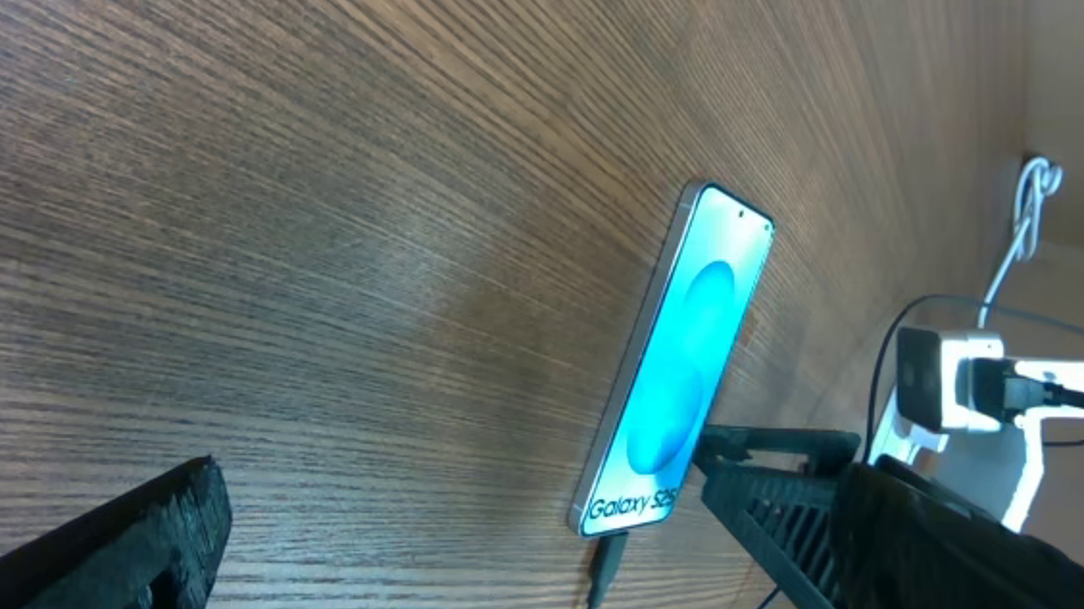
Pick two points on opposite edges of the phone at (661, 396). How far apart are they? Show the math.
Actual size ~ 14.5 cm
Edge pixels: (612, 532), (735, 196)
Size in the image = sqrt((735 - 612)**2 + (532 - 196)**2) = 358 px
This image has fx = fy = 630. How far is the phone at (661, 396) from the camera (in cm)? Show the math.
Depth = focal length * actual size / size in the image = 630 * 14.5 / 358 = 25.5 cm
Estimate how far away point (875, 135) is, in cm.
36.1
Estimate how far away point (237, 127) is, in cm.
12.0
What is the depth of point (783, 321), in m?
0.342
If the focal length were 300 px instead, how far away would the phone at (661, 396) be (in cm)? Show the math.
Depth = focal length * actual size / size in the image = 300 * 14.5 / 358 = 12.2 cm
